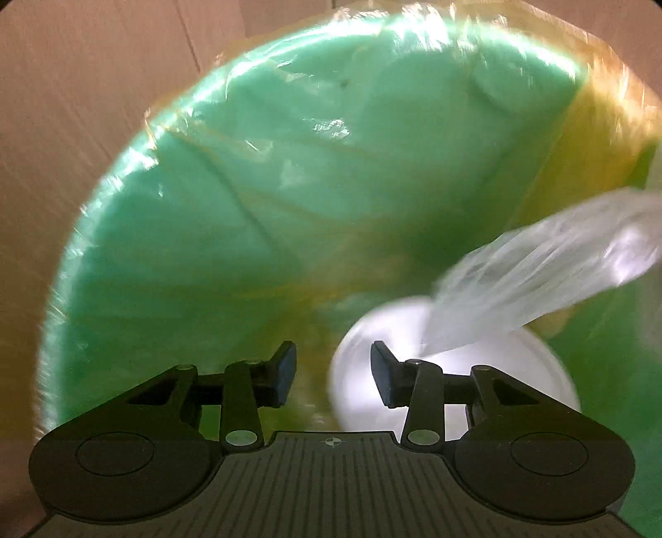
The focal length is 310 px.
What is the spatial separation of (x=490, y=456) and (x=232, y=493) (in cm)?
5.1

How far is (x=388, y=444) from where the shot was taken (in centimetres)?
5.9

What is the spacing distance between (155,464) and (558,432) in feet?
0.29

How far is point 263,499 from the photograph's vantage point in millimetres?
43

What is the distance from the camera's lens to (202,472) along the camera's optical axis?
47mm

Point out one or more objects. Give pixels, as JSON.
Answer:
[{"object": "yellow bag", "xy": [600, 136]}, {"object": "green bin", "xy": [248, 215]}, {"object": "clear plastic bag", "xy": [538, 273]}]

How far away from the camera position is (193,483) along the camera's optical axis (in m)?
0.04

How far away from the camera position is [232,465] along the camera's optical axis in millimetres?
51

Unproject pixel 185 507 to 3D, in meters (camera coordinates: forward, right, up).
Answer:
(0.037, -0.025, -0.041)

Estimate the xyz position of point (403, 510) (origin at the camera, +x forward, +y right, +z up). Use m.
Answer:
(0.040, 0.012, -0.041)

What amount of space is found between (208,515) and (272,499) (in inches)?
0.48

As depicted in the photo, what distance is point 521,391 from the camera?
2.79 inches

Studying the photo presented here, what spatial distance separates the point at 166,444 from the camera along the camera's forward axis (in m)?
0.05

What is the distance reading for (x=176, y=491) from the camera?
1.59 inches
